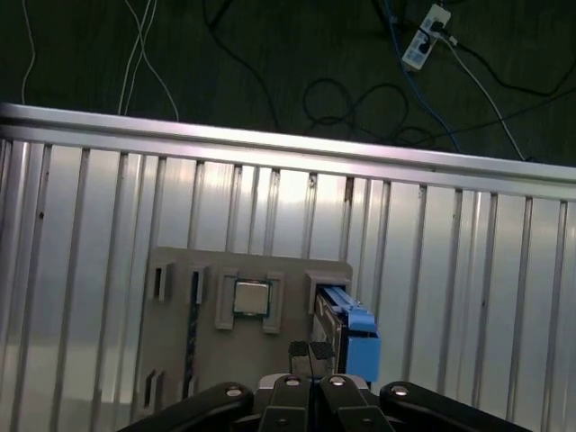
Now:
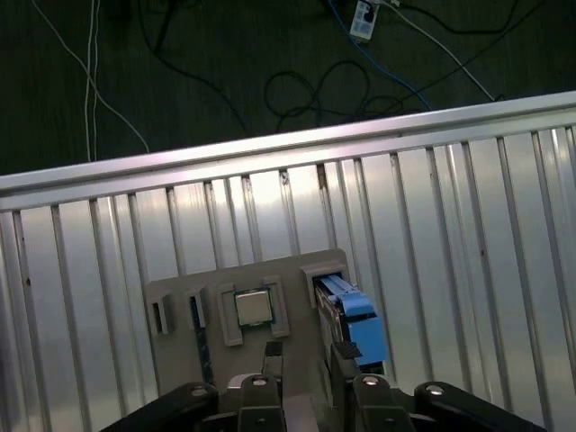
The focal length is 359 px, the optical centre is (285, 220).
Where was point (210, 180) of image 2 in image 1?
[241, 164]
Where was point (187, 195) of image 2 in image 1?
[216, 173]
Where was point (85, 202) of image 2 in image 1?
[117, 153]
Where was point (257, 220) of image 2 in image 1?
[276, 215]
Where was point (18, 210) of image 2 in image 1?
[50, 144]
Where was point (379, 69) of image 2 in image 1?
[420, 101]
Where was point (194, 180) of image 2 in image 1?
[227, 161]
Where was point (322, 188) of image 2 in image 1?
[346, 201]
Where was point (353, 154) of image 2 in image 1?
[384, 176]
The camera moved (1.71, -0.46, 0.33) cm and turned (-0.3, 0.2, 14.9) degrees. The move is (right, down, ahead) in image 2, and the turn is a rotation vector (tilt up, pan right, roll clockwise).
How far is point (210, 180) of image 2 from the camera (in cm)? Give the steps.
Same point in image 1: (241, 164)
Lens distortion: small
Corrected for the turn = (241, 164) rotated by (0.3, -0.2, -14.9) degrees = (227, 175)
Disparity in x = 227 - 210 = 17 px
Pixels from centre = 227 - 285 = -58 px
Depth = (focal length * move right - pixels from centre * move ahead) / disparity = (359 * 1.71 - (-58) * 0.33) / 17 = (613.89 - (-19.14)) / 17 = 633.03 / 17 = 37.2 cm
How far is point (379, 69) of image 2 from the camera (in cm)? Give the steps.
Same point in image 1: (420, 101)
Lens distortion: small
Corrected for the turn = (420, 101) rotated by (0.3, -0.2, -14.9) degrees = (383, 68)
Disparity in x = 383 - 379 = 4 px, too small to triangulate
Depth ≈ 124.0 cm
